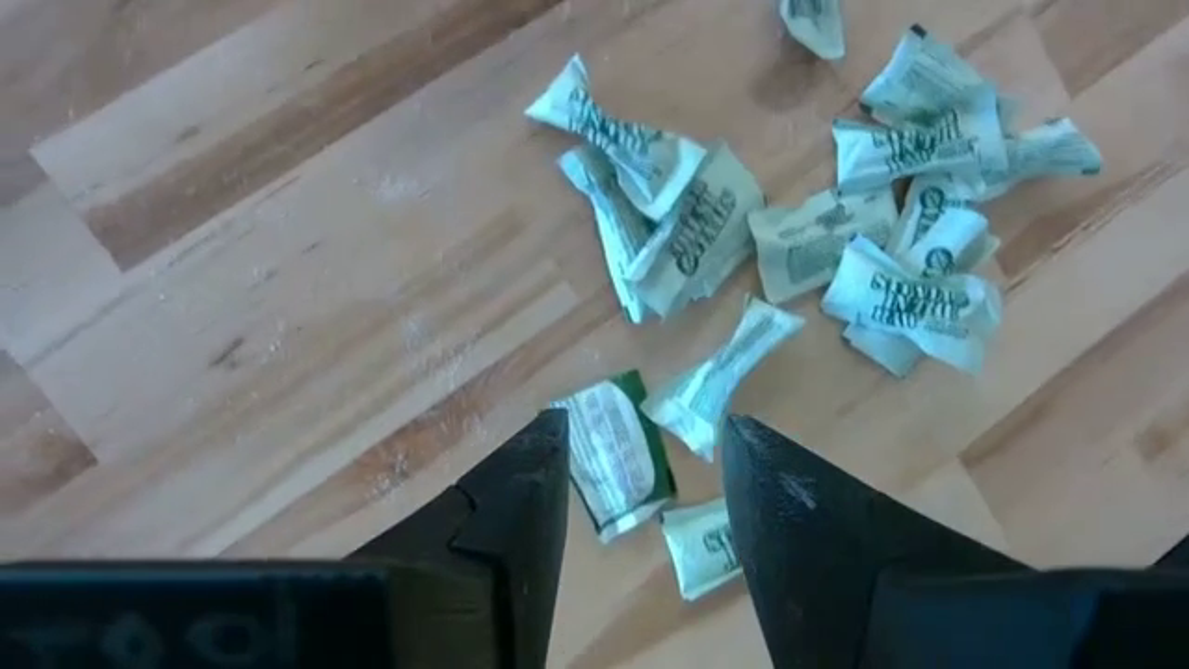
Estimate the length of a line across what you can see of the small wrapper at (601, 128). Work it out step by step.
Physical span ≈ 5.4 cm
Opposite edges: (548, 89), (685, 189)
Apparent span = √((685 - 548)² + (189 - 89)²) = 170 px
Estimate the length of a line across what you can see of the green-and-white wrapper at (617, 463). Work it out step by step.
Physical span ≈ 5.0 cm
Opposite edges: (593, 387), (638, 525)
Apparent span = √((638 - 593)² + (525 - 387)²) = 145 px
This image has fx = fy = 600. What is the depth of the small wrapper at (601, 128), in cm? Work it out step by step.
Depth = focal length · physical span / apparent span = 600 · 5.4 / 170 = 19.1 cm
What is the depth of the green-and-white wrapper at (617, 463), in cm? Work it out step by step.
Depth = focal length · physical span / apparent span = 600 · 5.0 / 145 = 20.7 cm
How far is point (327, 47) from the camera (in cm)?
19.2
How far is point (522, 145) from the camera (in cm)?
20.3
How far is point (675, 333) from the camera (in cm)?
21.4
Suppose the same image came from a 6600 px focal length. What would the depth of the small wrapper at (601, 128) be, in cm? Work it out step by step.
Depth = focal length · physical span / apparent span = 6600 · 5.4 / 170 = 209.6 cm
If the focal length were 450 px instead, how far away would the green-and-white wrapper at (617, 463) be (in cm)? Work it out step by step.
Depth = focal length · physical span / apparent span = 450 · 5.0 / 145 = 15.5 cm
